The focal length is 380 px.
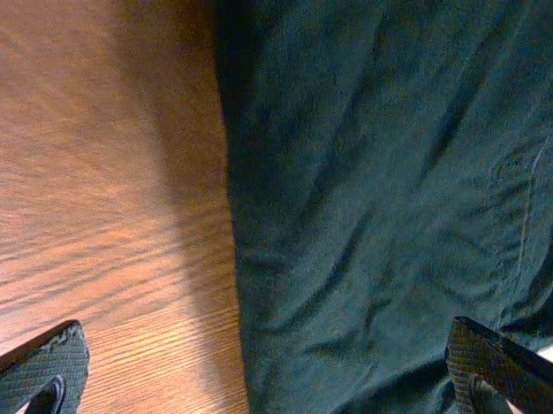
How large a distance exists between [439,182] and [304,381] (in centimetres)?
12.4

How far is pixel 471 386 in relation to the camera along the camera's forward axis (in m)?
0.085

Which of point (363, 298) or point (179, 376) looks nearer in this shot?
point (179, 376)

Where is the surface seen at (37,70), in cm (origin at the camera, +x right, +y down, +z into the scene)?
(-7.2, -4.1, 11.1)

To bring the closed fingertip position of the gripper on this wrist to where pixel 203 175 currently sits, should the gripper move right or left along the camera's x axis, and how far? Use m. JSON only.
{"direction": "left", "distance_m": 0.025}

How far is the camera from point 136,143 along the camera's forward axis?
129 millimetres

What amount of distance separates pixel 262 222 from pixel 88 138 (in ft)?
0.233

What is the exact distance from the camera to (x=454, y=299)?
227mm

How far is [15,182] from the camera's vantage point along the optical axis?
0.385ft

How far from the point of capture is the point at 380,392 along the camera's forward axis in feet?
0.726

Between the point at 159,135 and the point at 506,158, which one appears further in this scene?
the point at 506,158

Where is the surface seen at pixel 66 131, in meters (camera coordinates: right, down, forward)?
(-0.068, -0.024, 0.119)

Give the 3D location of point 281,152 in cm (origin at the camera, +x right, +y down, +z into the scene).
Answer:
(0.2, -2.1, 14.7)

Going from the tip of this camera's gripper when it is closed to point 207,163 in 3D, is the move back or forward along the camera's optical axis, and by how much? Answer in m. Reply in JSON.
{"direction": "forward", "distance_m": 0.046}

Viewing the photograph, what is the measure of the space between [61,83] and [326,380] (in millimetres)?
180

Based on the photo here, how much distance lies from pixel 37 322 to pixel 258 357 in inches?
3.65

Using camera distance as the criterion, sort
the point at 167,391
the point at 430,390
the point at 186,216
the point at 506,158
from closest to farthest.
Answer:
the point at 186,216 → the point at 167,391 → the point at 506,158 → the point at 430,390

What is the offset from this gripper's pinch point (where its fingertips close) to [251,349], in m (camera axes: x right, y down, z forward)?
(-0.009, 0.032, 0.077)

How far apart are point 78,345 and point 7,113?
74 mm

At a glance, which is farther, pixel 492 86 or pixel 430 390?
pixel 430 390

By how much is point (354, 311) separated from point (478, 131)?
114 mm

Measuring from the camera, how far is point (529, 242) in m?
0.244

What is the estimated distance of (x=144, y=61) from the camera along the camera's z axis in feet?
0.399

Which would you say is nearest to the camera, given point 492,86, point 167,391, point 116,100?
point 116,100

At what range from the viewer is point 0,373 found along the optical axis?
0.065m

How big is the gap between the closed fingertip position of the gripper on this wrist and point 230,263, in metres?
0.066

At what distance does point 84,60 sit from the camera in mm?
115
